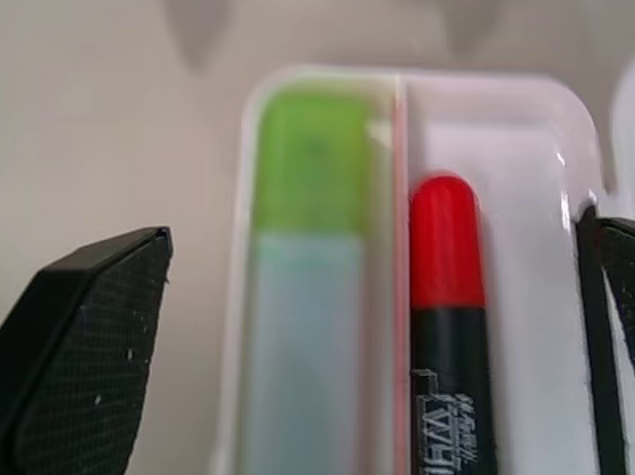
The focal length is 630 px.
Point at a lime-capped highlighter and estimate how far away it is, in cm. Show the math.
Location: (314, 171)
Endpoints: (246, 329), (360, 334)
Size in the image = √((360 - 246)² + (334 - 329)²) = 114 px
True size ≈ 2.9 cm
Distance = focal length × true size / size in the image = 630 × 2.9 / 114 = 16.0 cm
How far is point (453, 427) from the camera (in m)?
0.14
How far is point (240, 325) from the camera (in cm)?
16.1
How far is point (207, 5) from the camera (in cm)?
19.3
